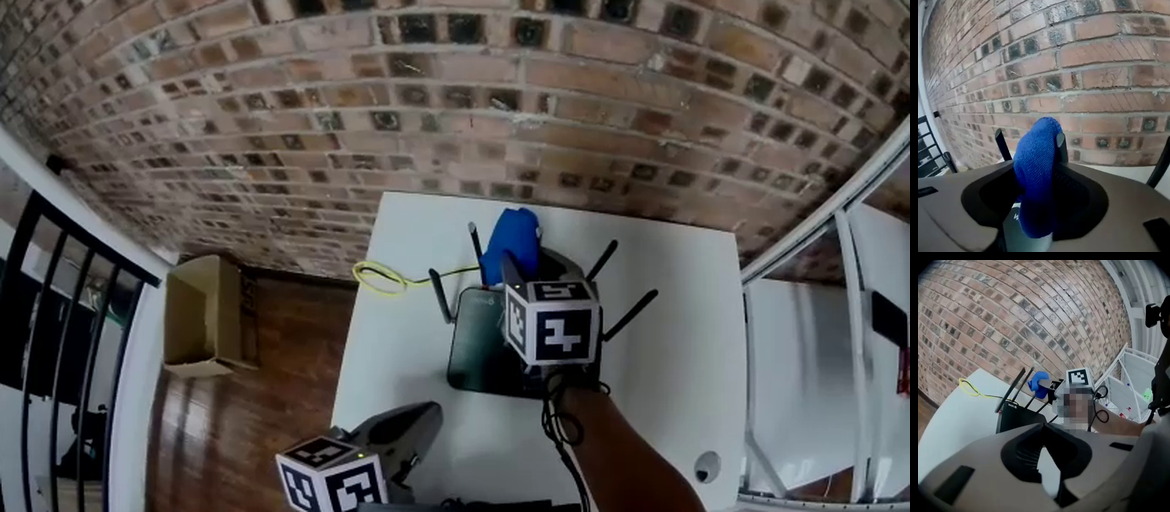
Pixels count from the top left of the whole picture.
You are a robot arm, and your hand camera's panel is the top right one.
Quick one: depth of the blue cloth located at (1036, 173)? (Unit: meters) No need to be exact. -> about 0.09 metres
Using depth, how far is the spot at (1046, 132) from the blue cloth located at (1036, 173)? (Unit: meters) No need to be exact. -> about 0.04 metres
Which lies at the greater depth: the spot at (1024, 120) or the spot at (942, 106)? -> the spot at (942, 106)
